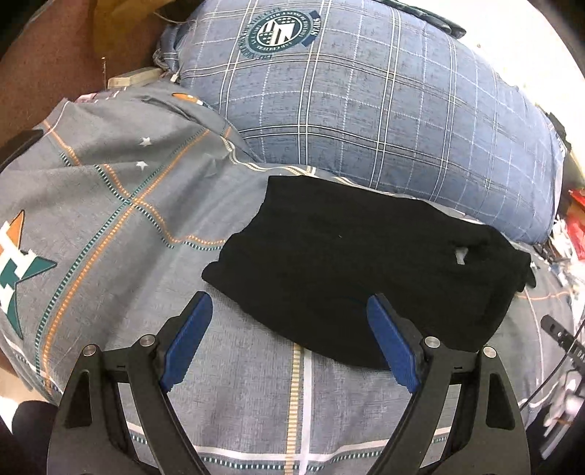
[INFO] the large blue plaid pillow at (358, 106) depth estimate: 0.360 m
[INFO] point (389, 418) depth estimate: 0.126 m
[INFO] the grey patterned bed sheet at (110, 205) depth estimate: 0.167 m
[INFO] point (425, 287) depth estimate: 0.215 m
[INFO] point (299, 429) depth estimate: 0.119 m
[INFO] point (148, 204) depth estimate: 0.204 m
